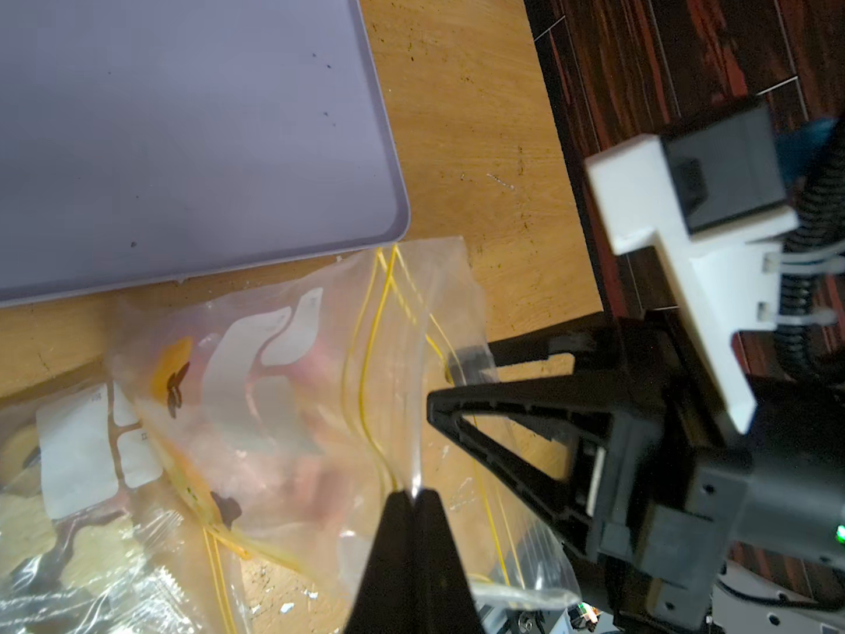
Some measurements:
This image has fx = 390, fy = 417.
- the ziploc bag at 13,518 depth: 16.8 centimeters.
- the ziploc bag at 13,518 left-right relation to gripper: Left.
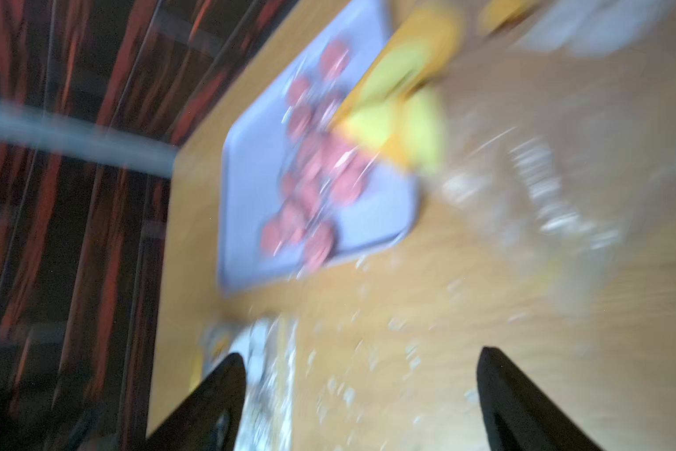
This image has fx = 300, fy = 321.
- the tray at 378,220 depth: 27.5 centimeters.
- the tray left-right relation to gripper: Right.
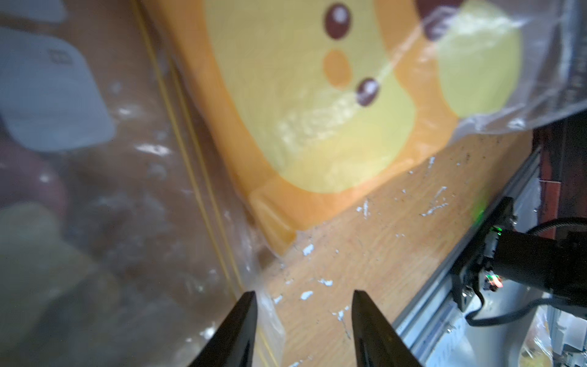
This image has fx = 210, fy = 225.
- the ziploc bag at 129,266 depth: 8.3 centimeters.
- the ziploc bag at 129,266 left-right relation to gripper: Left.
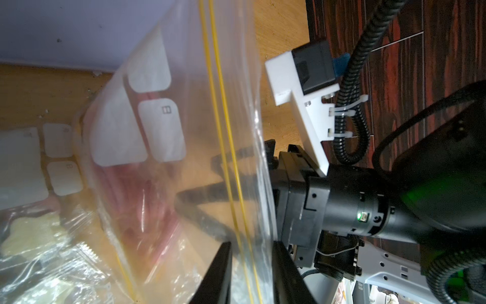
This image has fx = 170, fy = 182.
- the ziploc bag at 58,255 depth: 13.8 centimeters.
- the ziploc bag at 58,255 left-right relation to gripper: Left.
